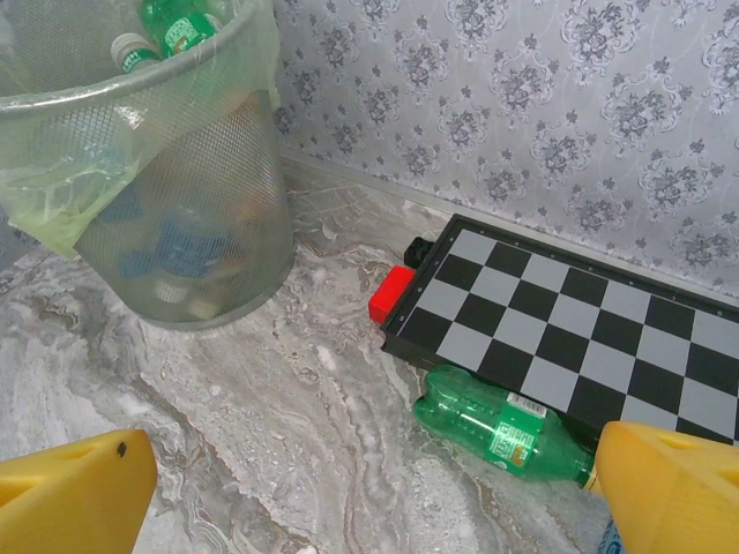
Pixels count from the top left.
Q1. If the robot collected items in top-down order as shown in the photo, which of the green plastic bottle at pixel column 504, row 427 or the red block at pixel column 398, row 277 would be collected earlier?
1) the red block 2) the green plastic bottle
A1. 1

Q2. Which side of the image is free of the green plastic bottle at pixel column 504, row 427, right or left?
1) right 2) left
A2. 2

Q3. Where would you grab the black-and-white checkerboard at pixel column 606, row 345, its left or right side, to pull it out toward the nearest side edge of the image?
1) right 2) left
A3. 1

